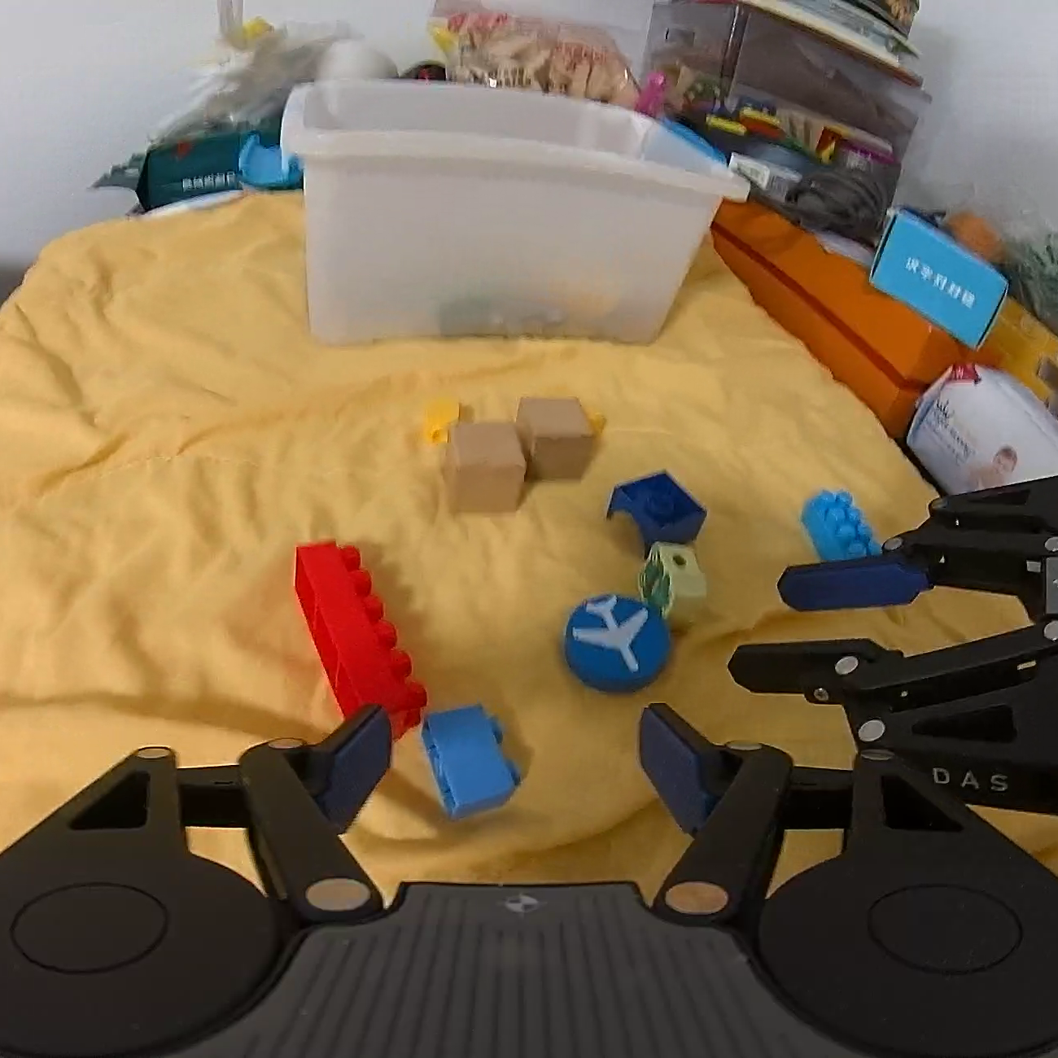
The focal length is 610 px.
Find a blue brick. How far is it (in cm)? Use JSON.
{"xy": [464, 740], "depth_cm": 17.7}
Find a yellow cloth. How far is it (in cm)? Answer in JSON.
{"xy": [79, 592], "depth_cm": 19.2}
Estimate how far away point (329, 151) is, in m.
0.219
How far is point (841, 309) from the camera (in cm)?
39.5
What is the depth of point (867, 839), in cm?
6.4
